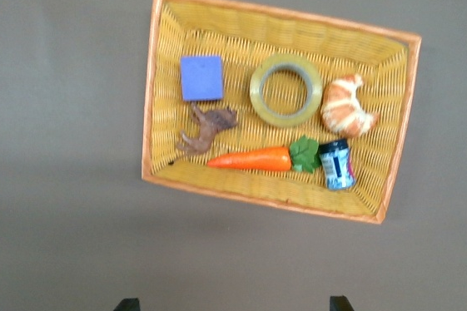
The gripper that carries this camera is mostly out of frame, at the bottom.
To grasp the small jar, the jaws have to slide right.
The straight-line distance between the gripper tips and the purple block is 394 mm.
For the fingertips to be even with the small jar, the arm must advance 355 mm.
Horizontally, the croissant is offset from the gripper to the right.
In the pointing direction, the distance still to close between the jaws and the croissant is 351 mm.
